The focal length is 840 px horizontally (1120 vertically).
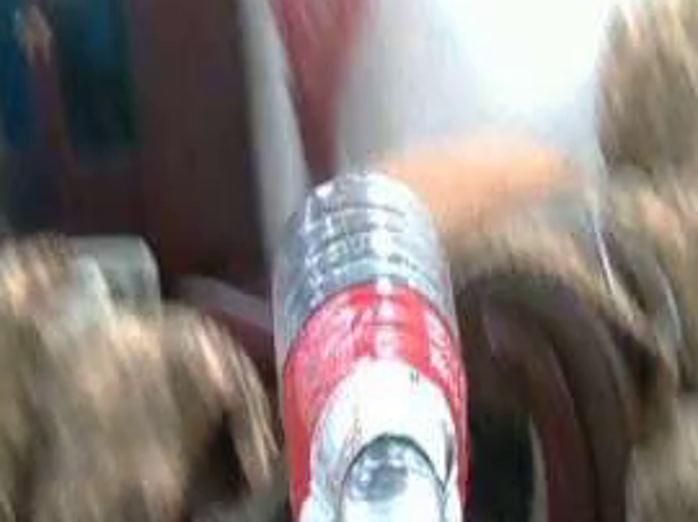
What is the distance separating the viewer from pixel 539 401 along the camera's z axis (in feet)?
4.193

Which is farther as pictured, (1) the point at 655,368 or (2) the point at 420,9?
(2) the point at 420,9

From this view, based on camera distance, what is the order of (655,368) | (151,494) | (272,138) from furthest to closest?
(272,138), (655,368), (151,494)

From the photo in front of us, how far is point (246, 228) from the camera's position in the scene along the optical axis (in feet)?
8.502

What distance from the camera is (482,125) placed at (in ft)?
7.287

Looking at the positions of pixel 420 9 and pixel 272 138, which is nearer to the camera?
pixel 420 9

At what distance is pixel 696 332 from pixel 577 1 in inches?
36.63

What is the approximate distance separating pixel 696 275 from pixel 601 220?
0.519 ft

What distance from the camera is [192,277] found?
7.855 feet

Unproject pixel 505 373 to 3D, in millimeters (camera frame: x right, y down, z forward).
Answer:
(243, 131, 1306)

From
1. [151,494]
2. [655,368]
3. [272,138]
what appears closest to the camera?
[151,494]

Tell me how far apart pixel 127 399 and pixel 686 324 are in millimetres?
837

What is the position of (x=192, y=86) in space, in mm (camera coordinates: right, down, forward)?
(-444, -372, 2390)

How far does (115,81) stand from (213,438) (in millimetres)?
1452

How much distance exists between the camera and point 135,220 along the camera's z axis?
2.384 metres

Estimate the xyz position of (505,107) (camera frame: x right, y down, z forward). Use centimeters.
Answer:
(40.3, -29.7, 218.2)

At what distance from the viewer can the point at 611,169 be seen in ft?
5.744

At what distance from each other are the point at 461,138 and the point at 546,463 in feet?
3.530

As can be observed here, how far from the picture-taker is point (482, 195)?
5.779 feet

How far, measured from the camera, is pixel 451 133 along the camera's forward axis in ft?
7.444

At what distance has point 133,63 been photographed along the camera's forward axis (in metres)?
2.303

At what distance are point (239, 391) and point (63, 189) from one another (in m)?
1.602

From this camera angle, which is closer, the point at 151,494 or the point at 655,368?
the point at 151,494
